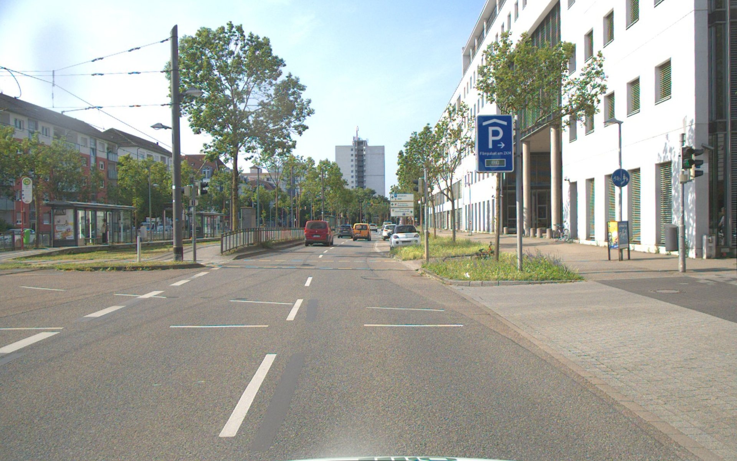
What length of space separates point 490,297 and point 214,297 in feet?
19.8

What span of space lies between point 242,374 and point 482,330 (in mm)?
4127

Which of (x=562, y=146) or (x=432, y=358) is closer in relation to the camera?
(x=432, y=358)

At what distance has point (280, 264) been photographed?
81.6 ft

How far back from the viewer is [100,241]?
43.3 metres

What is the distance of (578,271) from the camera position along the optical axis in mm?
17407

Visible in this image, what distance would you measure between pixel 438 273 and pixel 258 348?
38.8 ft

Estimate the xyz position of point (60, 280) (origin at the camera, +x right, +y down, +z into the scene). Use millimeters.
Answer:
(-8683, 1407, 17155)

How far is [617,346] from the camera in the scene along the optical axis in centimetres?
802

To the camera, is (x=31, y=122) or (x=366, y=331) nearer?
(x=366, y=331)

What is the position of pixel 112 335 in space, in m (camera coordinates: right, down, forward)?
(-3.66, 1.44, 8.65)

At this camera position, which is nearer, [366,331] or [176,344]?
[176,344]

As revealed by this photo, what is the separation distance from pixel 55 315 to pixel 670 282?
1291cm

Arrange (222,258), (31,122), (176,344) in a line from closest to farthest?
(176,344), (222,258), (31,122)

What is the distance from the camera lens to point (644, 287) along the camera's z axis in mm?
13540

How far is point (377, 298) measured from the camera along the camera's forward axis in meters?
13.6

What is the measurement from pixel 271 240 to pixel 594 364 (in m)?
31.8

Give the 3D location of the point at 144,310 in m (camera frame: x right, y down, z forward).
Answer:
(-4.21, 1.45, 11.35)

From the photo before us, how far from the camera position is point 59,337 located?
335 inches

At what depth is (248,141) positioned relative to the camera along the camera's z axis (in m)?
30.8

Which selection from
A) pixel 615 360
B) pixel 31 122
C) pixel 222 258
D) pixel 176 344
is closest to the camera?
pixel 615 360

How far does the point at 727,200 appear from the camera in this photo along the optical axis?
20420 millimetres

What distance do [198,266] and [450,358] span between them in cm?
1693
